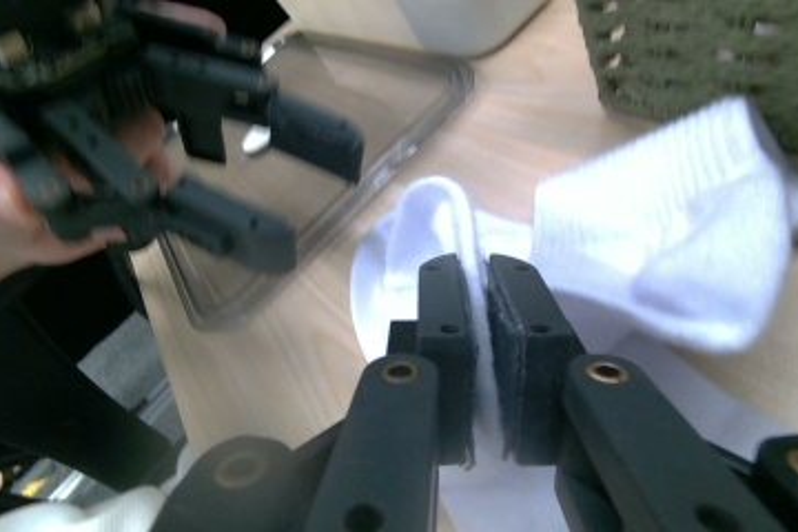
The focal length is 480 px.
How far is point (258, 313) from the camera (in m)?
0.239
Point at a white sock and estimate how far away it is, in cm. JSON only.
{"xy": [672, 260], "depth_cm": 11.3}
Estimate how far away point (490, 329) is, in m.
0.090
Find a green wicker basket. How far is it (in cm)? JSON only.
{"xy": [761, 52], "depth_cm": 13.8}
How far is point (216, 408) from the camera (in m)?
0.214
